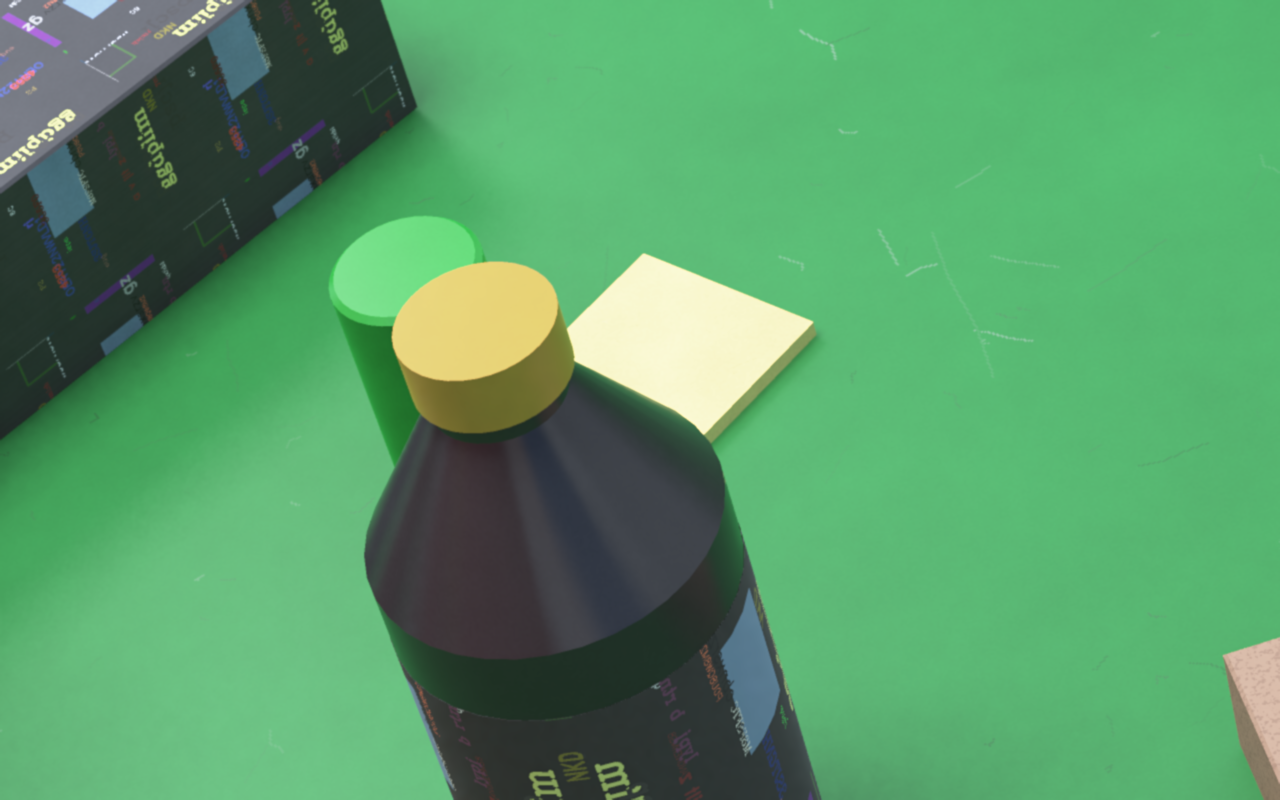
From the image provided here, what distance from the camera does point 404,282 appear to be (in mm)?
901

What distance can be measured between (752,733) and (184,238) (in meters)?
0.286

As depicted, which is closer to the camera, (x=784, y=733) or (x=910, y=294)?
(x=784, y=733)

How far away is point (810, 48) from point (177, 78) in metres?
0.159

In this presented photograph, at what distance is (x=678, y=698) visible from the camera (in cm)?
75.3

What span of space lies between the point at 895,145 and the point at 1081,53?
0.052m

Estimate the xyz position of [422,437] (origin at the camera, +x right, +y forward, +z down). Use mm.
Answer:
(-39, 741, 7)

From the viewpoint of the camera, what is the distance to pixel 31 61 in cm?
99.3

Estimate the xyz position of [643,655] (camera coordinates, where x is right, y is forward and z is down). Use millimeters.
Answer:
(1, 743, 46)

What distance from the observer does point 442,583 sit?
0.740m

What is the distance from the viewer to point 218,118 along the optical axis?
1.000 meters

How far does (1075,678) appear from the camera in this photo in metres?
0.861

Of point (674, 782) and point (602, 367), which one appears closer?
point (674, 782)

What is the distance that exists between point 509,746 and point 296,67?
0.300 m

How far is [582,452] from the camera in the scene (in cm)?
73.3

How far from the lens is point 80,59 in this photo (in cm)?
99.0

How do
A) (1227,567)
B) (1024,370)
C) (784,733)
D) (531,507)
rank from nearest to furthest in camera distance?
(531,507), (784,733), (1227,567), (1024,370)
